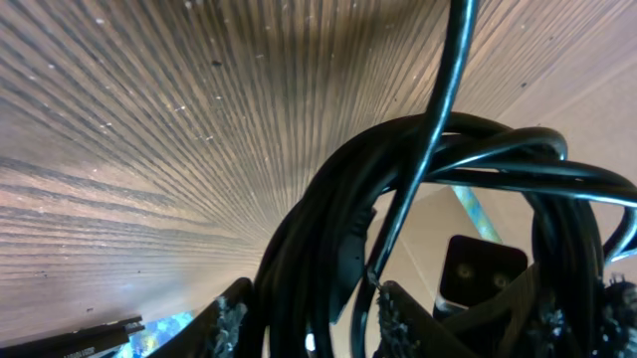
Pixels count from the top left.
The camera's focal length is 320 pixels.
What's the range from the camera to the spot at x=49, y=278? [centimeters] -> 16.6 centimeters
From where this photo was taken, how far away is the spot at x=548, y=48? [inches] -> 7.6 inches
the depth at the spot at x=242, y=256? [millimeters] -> 387 millimeters
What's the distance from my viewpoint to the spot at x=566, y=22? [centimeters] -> 16.9 centimeters
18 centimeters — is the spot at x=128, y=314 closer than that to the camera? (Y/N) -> N
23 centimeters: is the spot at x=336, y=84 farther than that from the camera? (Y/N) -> N
